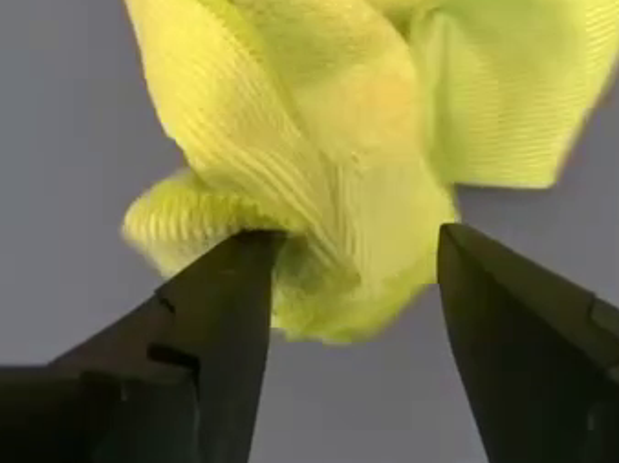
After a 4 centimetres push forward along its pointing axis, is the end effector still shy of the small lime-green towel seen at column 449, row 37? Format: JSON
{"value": true}

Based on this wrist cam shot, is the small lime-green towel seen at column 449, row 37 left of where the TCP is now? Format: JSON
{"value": false}

